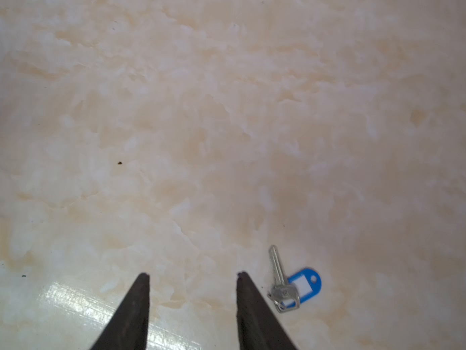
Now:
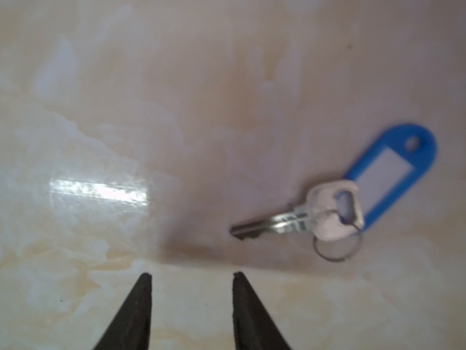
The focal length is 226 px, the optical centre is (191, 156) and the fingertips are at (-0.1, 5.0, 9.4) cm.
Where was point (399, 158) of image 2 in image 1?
[307, 283]
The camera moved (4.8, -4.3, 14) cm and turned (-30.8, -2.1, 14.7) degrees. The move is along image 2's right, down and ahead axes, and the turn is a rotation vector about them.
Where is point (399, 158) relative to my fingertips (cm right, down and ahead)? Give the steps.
Same point in image 1: (307, 283)
Lens distortion: small
With the camera's turn undone = (307, 283) rotated by (30.8, 2.1, -14.7) degrees = (317, 122)
Parallax in x = 317 - 399 = -82 px
Pixels from centre = 317 - 191 = 126 px
Depth = (focal length * move right - pixels from centre * move ahead) / parallax = (226 * 4.8 - 126 * 14) / (-82) = (1084.8 - 1764) / (-82) = -679.2 / (-82) = 8.3 cm
Right of the camera = (x - centre x) * depth / focal length = (399 - 191) * 8.3 / 226 = 7.6 cm
Down from the camera = (y - centre y) * depth / focal length = (158 - 156) * 8.3 / 226 = 0.1 cm
From the fingertips = (right, down, depth) - fingertips = (7.6, 0.1, 8.3) - (-0.1, 5.0, 9.4) = (7.7, -4.9, -1.1) cm
Is that point where the fingertips would close? no
